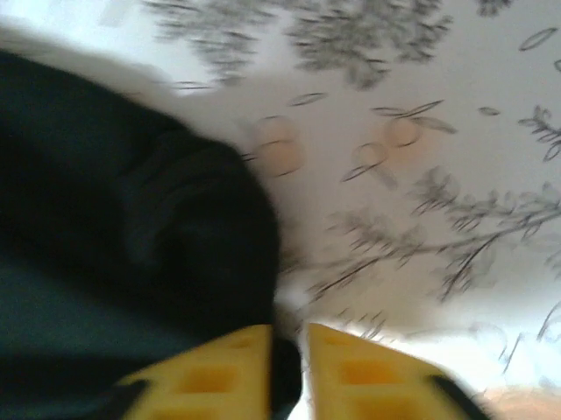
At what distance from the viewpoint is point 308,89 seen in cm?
7.9

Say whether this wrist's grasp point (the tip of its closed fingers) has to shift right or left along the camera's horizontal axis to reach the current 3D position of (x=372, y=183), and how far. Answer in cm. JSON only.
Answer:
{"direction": "right", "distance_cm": 2.0}

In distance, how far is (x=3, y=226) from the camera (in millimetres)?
91

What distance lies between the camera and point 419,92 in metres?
0.07

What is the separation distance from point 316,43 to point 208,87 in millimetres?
29

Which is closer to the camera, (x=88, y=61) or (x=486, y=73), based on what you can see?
(x=486, y=73)

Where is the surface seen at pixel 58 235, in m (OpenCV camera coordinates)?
(-0.062, 0.007, 0.093)

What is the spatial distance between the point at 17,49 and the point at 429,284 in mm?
132

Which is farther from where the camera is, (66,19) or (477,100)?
(66,19)

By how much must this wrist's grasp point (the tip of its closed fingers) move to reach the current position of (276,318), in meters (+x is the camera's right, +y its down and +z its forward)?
(-0.003, -0.003, 0.010)

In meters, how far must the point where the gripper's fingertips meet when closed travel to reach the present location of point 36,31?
0.11

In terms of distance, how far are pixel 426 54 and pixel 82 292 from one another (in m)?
0.10

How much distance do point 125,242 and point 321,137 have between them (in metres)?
0.06

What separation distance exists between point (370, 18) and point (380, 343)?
0.08 m

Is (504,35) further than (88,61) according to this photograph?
No

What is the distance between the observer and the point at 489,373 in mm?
90

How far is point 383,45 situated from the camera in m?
0.07

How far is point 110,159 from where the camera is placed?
8.9 cm

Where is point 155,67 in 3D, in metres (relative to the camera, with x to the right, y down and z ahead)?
(-0.033, -0.037, 0.088)

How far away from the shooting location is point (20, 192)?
0.09m

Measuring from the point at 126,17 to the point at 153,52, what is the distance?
0.01m

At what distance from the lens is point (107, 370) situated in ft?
0.30

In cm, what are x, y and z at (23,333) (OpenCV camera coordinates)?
(-7.1, 3.4, 9.2)

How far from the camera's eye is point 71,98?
0.09 metres
